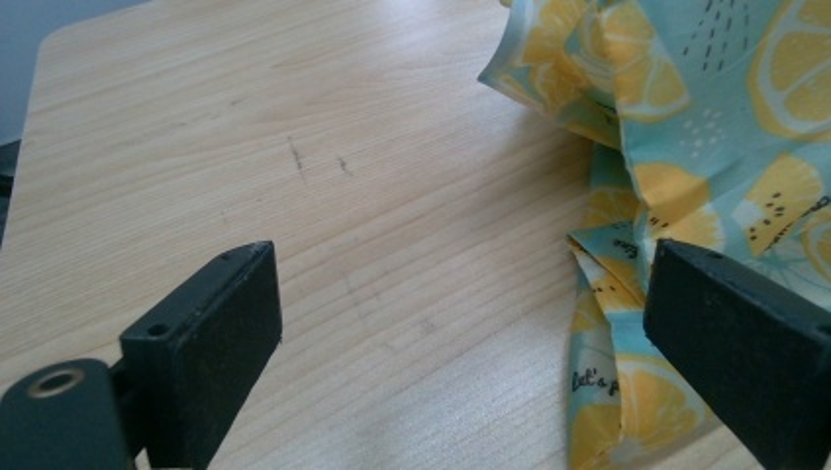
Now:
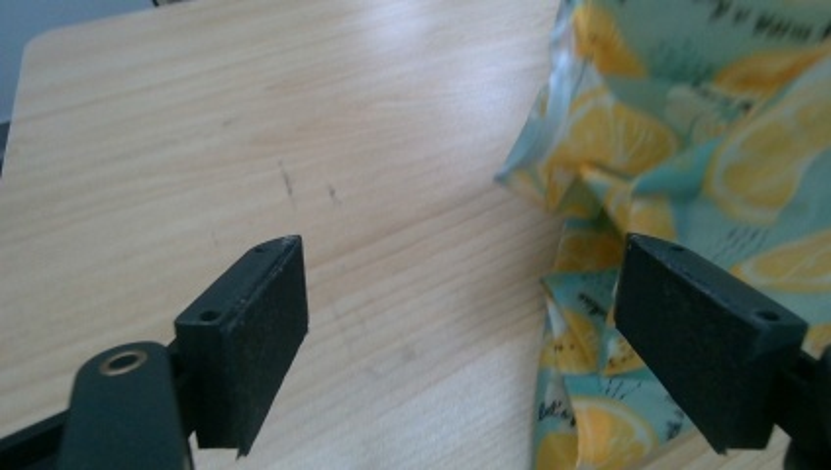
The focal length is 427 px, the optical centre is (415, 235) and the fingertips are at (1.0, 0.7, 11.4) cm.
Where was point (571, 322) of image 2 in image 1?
[608, 267]
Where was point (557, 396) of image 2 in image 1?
[591, 364]
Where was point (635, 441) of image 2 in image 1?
[687, 409]
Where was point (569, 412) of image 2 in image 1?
[608, 378]
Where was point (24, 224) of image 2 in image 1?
[37, 212]
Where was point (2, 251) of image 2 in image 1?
[17, 239]
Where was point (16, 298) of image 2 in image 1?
[29, 284]
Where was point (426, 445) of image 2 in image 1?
[449, 423]
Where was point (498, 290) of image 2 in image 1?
[525, 256]
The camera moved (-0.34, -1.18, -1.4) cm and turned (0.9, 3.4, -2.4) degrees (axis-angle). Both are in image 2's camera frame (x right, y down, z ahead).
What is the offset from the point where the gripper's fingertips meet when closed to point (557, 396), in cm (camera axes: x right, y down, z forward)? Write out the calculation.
Same point in image 1: (591, 364)
Lens distortion: small
With the camera's turn undone = (591, 364) rotated by (-0.9, -3.4, 2.4) degrees = (557, 375)
Parallax in y = 375 − 396 = -21 px
Pixels from centre = 375 − 235 = 140 px
Depth = (focal length × move down − pixels from centre × move ahead) ÷ parallax = (427 × (-1.18) − 140 × (-1.4)) ÷ (-21) = (-503.86 − (-196)) ÷ (-21) = -307.86 ÷ (-21) = 14.7 cm
Right of the camera = (x − centre x) × depth ÷ focal length = (557 − 415) × 14.7 ÷ 427 = 4.9 cm
Down from the camera = (y − centre y) × depth ÷ focal length = (396 − 235) × 14.7 ÷ 427 = 5.5 cm
From the fingertips = (right, down, depth) − fingertips = (4.9, 5.5, 14.7) − (1.0, 0.7, 11.4) = (3.9, 4.8, 3.3) cm
Would the fingertips close on that exact spot? no
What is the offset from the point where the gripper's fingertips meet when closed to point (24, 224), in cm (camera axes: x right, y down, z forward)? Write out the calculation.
Same point in image 1: (37, 212)
Lens distortion: small
With the camera's turn undone = (37, 212) rotated by (-0.9, -3.4, 2.4) degrees = (-9, 200)
Parallax in x = -9 − 24 = -33 px
Pixels from centre = -9 − 415 = -424 px
Depth = (focal length × move right − pixels from centre × move ahead) ÷ parallax = (427 × (-0.34) − (-424) × (-1.4)) ÷ (-33) = (-145.18 − 593.6) ÷ (-33) = -738.78 ÷ (-33) = 22.4 cm
Right of the camera ≈ -20.8 cm
Down from the camera ≈ -0.6 cm
From the fingertips = (right, down, depth) − fingertips = (-20.8, -0.6, 22.4) − (1.0, 0.7, 11.4) = (-21.8, -1.3, 11.0) cm
Would the fingertips close on that exact spot? no
